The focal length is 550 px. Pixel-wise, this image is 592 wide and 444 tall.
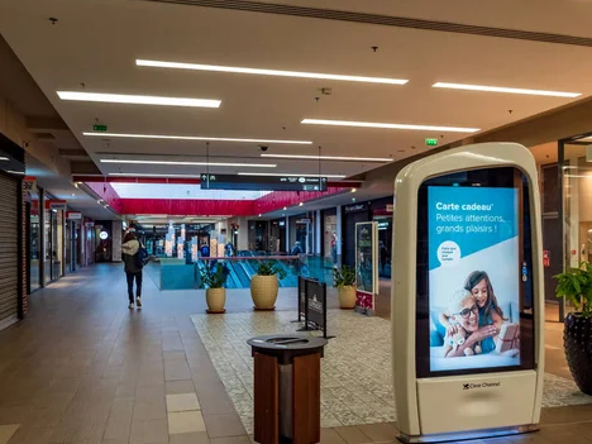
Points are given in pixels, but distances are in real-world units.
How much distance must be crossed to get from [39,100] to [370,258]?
6.35 meters

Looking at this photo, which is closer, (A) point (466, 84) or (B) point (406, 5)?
(B) point (406, 5)

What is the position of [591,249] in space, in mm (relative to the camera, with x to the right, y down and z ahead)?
(5127, 486, 9489)

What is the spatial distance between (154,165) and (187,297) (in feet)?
11.6

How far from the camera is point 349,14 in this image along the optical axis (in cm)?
477

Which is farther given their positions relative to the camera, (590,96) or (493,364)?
(590,96)

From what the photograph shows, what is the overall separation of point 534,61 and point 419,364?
4.04m

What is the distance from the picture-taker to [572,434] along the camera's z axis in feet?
12.8

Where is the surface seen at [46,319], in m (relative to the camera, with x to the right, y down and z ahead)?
(-4.49, 1.75, 9.77)

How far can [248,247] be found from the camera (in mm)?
38149

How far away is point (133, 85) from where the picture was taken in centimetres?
681

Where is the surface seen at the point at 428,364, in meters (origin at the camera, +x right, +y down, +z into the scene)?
(0.89, 0.96, 3.65)

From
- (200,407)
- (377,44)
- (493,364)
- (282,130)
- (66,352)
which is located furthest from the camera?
(282,130)

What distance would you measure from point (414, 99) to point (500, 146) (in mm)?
3984

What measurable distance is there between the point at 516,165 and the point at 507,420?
5.92 feet

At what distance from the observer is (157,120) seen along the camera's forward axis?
28.9 feet

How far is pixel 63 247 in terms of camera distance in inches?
854

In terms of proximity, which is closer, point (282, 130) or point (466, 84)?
point (466, 84)

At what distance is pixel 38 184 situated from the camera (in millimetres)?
15129

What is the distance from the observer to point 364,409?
14.8 ft

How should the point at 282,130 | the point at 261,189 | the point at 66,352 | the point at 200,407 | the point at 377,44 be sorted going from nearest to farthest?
the point at 200,407
the point at 377,44
the point at 66,352
the point at 282,130
the point at 261,189

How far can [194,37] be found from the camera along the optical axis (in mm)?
5246

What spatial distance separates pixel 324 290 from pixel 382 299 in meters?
5.79
